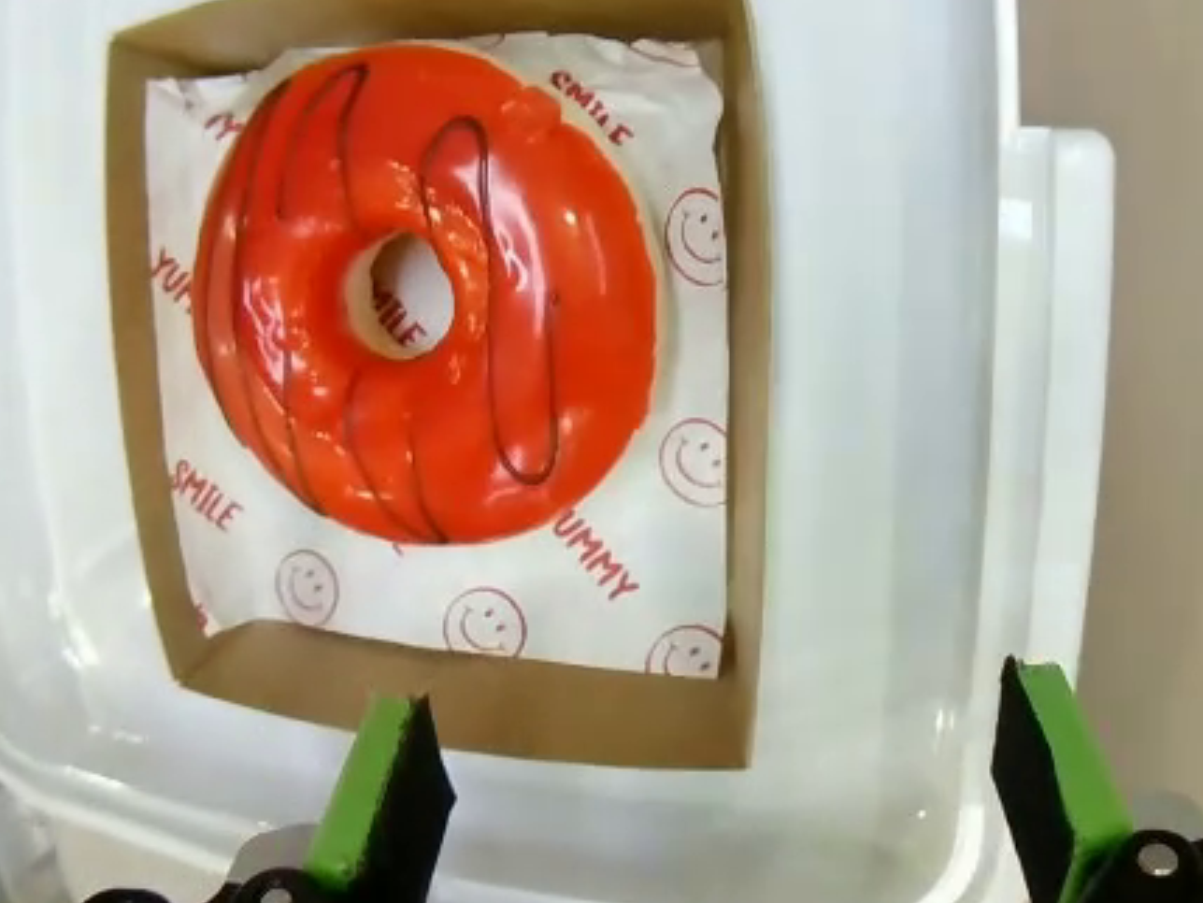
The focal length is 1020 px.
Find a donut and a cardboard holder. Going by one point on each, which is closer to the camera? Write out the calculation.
Donut: at (461, 441), depth ≈ 16.9 cm
Cardboard holder: at (522, 708), depth ≈ 19.9 cm
Compare the depths: 16.9 < 19.9
Closer: donut
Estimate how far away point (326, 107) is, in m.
0.164
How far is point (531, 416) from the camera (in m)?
0.167
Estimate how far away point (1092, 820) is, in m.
0.097
